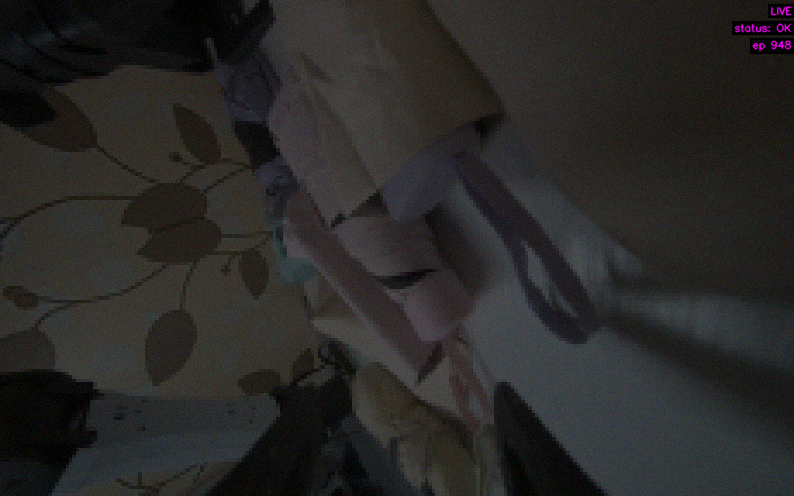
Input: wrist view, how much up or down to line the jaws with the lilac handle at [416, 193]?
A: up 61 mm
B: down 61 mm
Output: A
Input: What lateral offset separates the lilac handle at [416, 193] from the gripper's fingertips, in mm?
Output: Right 4 mm.
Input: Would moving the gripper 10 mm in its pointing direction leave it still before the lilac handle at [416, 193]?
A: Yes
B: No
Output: A
